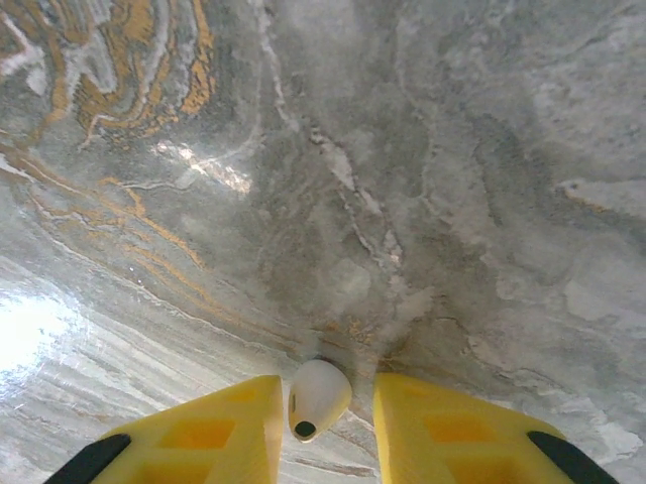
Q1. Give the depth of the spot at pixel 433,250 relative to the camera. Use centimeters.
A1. 6.9 cm

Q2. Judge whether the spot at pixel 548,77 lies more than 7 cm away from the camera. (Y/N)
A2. N

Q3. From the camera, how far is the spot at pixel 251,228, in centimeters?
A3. 7.3 cm

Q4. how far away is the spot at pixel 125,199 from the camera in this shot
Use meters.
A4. 0.075 m

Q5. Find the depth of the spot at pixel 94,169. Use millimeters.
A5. 72 mm

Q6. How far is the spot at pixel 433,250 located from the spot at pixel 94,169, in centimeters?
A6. 6.4 cm

